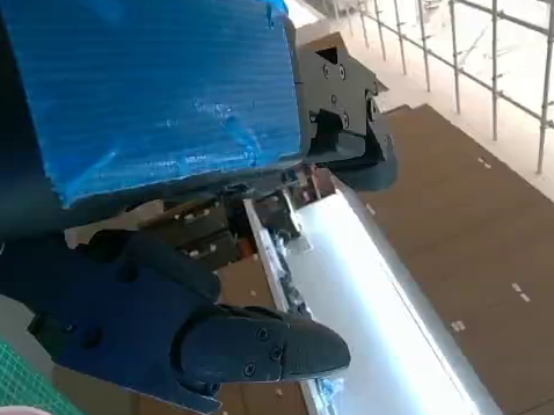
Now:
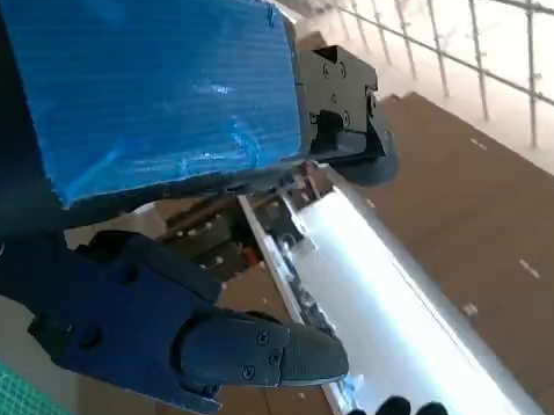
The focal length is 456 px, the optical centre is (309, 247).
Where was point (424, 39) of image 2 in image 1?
[443, 54]
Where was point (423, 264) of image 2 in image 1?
[416, 276]
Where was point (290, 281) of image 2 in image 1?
[281, 277]
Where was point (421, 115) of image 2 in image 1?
[431, 128]
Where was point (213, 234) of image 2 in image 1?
[210, 221]
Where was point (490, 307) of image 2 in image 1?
[477, 326]
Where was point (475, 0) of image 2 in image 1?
[498, 21]
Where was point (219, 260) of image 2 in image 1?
[213, 248]
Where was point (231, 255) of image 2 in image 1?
[225, 245]
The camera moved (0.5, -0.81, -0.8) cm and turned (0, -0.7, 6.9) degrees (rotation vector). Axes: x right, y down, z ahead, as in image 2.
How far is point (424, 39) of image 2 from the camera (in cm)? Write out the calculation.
Same point in image 1: (443, 54)
Lens distortion: small
With the camera's turn undone = (443, 54) rotated by (0, 0.7, -6.9) degrees = (425, 38)
Disparity in x = 425 - 424 = 1 px, too small to triangulate
Depth by eye ≈ 385.1 cm
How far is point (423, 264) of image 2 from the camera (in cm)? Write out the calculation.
Same point in image 1: (416, 276)
Lens distortion: small
With the camera's turn undone = (416, 276) rotated by (0, 0.7, -6.9) degrees = (425, 263)
Disparity in x = 425 - 423 = 2 px, too small to triangulate
Depth by eye ≈ 215.7 cm
